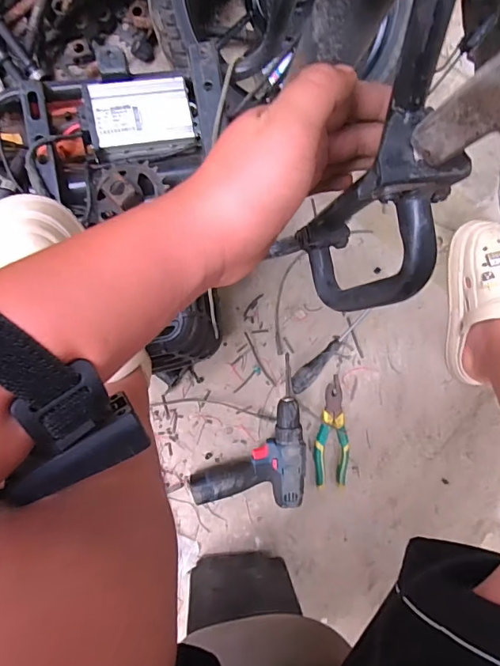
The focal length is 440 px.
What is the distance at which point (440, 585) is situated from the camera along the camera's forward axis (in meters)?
0.377

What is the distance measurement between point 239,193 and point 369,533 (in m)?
0.761

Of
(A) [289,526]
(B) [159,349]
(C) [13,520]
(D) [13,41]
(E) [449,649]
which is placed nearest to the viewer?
(C) [13,520]

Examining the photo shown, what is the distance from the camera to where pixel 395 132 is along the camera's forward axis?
0.230 metres

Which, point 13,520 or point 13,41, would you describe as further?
point 13,41

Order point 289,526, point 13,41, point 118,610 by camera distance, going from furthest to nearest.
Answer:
point 289,526 > point 13,41 > point 118,610

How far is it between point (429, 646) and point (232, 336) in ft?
1.646

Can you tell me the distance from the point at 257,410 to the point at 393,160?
1.908 ft

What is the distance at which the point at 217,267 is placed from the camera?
0.218 meters

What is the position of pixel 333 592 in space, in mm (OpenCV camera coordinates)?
(150, 466, 791)

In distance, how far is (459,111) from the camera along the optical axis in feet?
0.622

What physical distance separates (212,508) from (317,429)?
22.9 centimetres

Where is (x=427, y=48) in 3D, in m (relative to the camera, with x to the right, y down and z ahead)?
(0.083, -0.132, 0.205)

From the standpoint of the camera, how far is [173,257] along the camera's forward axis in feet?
0.658

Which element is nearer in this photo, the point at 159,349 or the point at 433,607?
the point at 433,607

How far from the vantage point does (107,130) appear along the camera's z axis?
446mm

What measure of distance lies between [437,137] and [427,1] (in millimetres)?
55

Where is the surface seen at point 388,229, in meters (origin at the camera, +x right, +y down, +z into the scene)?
(0.238, -0.177, 0.757)

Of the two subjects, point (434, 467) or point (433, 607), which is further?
point (434, 467)

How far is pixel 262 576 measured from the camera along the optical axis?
69.9cm

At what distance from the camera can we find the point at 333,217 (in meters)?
0.362

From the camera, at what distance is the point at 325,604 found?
789 millimetres

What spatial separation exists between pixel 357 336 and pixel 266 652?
488mm
